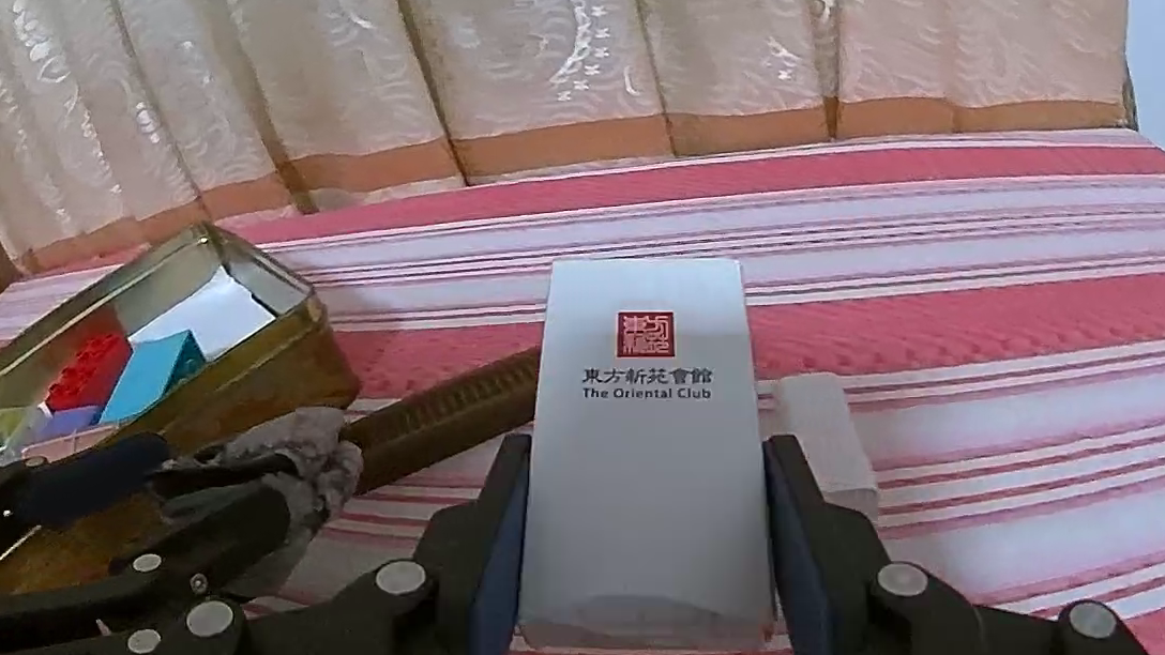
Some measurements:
Can you tell whether the white box at x=647, y=518 is broader than 0.1 meters? no
how far away is the red-and-white striped cover at x=1105, y=387 from the white box at x=647, y=518
Tell me briefly. Just about 0.202 meters.
i need the depth for the brown brush at x=486, y=402
Tell me briefly. Close to 0.231 meters.
